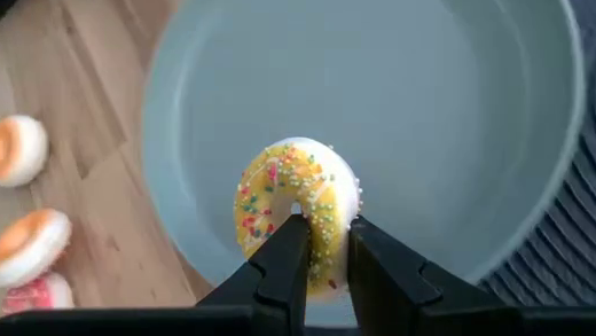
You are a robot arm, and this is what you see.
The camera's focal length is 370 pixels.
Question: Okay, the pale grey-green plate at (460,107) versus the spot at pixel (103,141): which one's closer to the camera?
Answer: The pale grey-green plate at (460,107)

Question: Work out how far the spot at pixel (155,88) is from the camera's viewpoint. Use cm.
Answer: About 21.3 cm

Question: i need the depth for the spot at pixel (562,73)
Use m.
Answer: About 0.136 m

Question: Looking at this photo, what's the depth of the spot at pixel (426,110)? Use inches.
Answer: About 6.0 in

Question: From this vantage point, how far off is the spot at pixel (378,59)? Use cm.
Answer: About 16.5 cm

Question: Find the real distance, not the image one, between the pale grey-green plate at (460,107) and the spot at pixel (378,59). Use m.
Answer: About 0.041 m

